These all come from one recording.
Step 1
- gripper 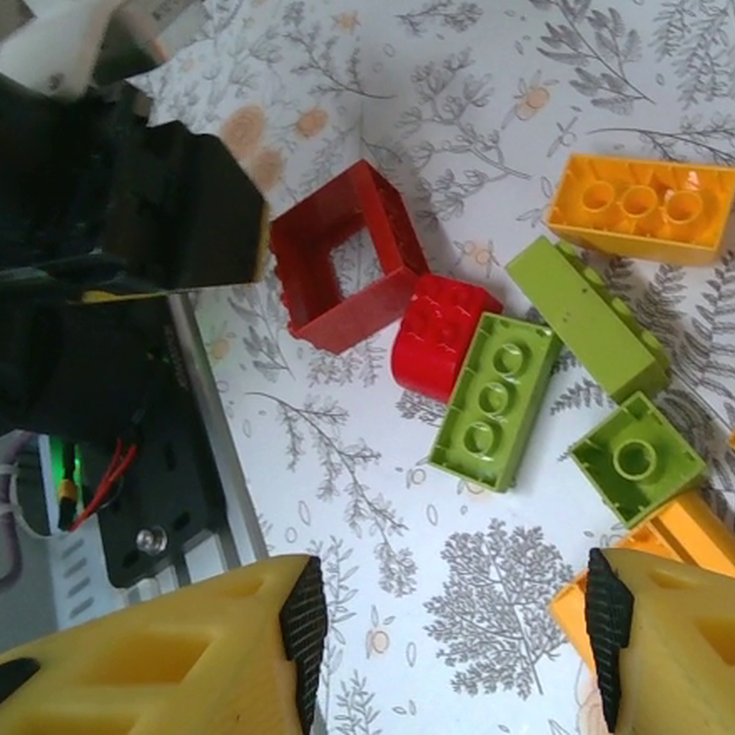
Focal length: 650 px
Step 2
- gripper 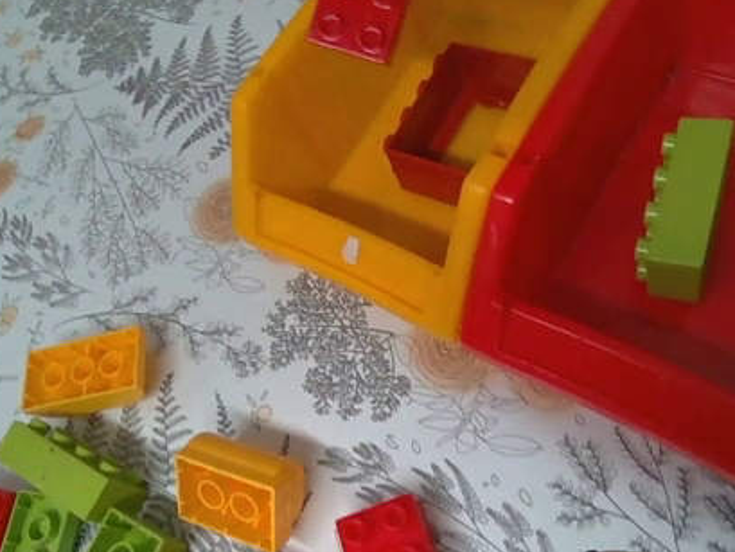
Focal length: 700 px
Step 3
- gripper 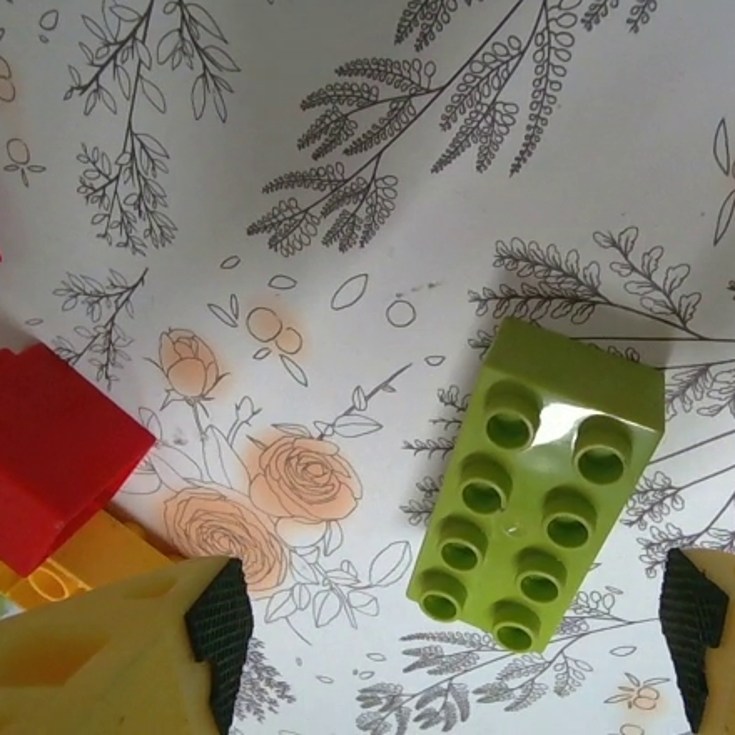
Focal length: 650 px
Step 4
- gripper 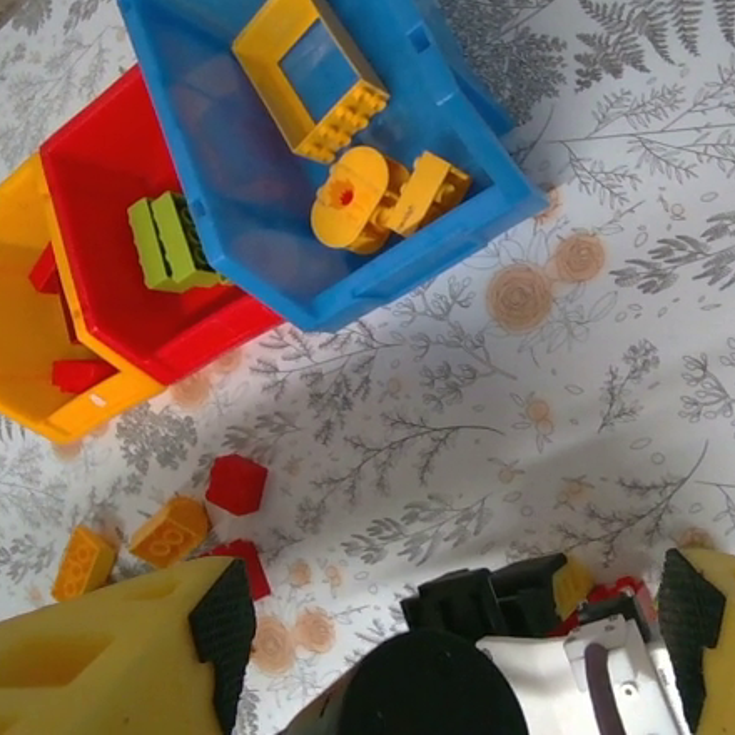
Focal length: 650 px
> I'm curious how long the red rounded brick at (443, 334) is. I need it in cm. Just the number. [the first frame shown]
4.8
